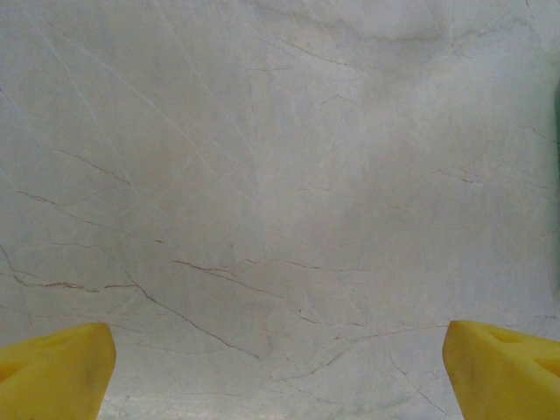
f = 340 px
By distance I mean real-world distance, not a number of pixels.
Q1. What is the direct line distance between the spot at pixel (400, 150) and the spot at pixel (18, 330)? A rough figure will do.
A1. 17 centimetres

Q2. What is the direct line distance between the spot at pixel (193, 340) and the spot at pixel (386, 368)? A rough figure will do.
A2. 10 centimetres

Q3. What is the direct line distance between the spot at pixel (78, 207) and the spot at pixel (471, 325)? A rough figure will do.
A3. 12 centimetres

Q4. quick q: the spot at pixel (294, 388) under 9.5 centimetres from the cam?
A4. no

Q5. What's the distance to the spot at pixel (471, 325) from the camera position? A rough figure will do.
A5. 8 centimetres

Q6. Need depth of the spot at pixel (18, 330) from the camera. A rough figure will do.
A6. 11 centimetres

